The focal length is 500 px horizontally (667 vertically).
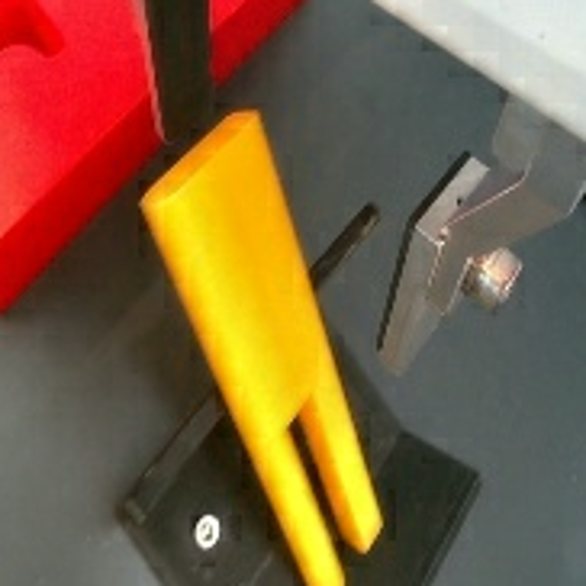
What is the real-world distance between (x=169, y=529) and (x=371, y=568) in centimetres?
8.7

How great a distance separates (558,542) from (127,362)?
243 millimetres

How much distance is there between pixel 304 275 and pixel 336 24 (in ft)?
0.620

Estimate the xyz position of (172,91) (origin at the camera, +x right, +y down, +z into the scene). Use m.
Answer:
(-0.039, -0.049, 0.161)

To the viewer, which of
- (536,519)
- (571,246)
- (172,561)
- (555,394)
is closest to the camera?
(172,561)

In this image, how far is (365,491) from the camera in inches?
8.31

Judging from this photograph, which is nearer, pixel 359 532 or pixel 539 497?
pixel 359 532

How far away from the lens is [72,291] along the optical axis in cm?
21.6

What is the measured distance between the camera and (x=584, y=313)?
1.097ft

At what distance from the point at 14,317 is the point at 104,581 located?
0.297 ft

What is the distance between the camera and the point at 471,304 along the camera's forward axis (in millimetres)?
301

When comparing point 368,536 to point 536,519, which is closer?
point 368,536

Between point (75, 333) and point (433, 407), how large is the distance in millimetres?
183

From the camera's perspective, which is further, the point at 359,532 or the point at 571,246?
the point at 571,246

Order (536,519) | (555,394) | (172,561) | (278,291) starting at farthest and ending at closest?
(555,394) > (536,519) > (172,561) > (278,291)

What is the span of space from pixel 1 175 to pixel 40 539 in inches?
4.17

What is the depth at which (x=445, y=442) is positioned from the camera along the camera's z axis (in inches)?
10.68

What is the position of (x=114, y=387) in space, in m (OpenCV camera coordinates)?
(-0.078, 0.031, 0.213)

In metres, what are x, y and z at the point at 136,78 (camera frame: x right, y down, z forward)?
(-0.062, -0.064, 0.197)

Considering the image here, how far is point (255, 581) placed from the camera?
0.689 ft

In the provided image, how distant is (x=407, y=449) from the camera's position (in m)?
0.248

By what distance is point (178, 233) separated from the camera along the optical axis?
13.6cm

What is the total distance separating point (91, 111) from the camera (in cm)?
18.7
